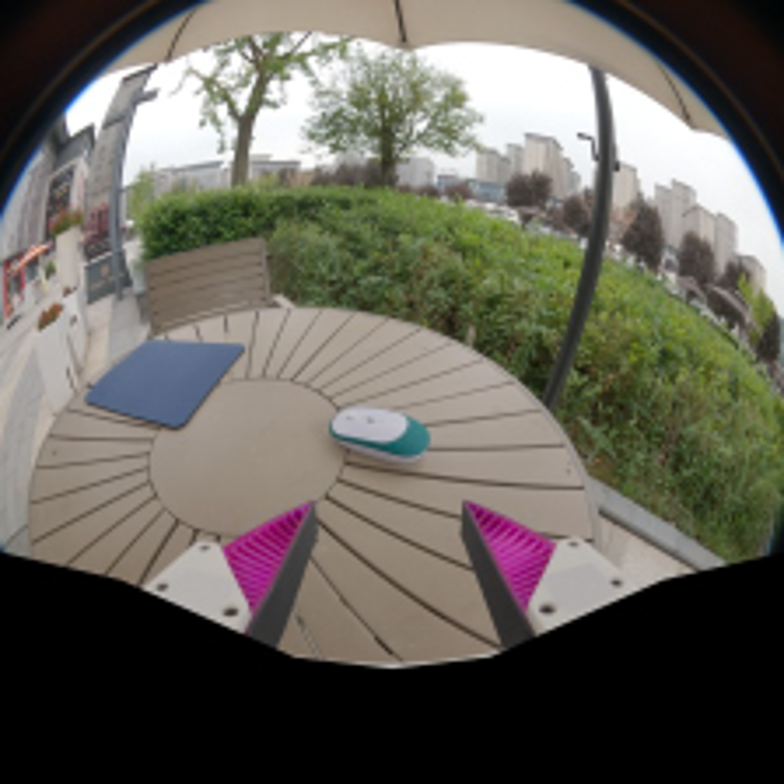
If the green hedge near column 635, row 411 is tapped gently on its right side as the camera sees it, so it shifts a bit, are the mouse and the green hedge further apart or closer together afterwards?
closer together
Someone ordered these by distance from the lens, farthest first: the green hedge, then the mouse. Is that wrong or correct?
correct
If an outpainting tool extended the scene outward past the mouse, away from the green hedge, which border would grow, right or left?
left
